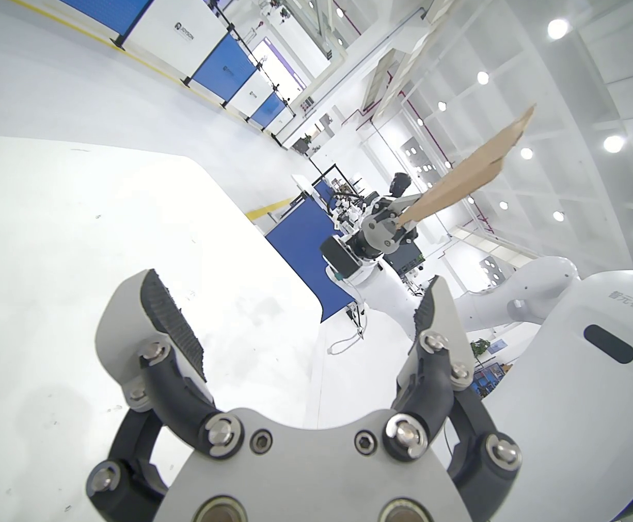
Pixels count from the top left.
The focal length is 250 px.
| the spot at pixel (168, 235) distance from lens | 16.8 inches |
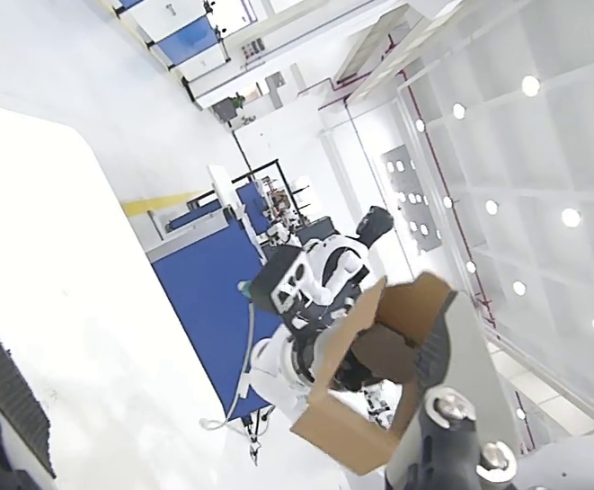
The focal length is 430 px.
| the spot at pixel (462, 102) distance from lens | 245.7 inches |
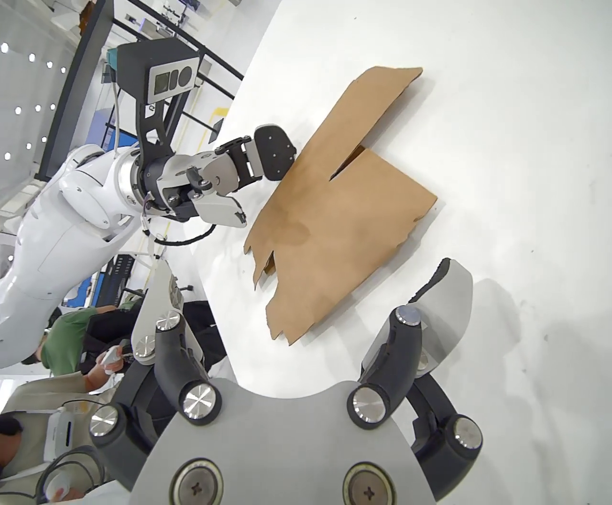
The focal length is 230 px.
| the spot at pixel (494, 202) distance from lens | 4.5 inches |
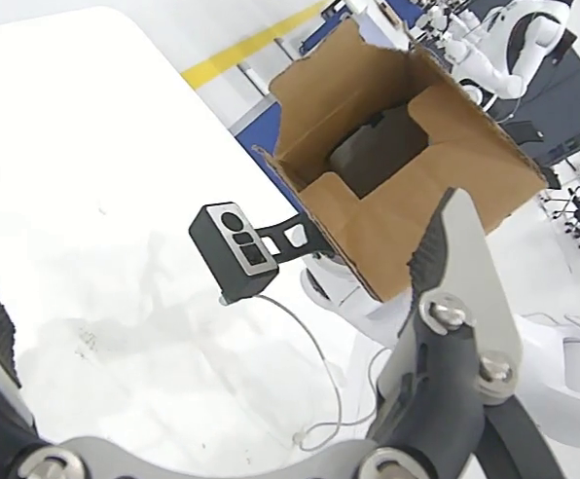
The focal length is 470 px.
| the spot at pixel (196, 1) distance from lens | 94.6 inches |
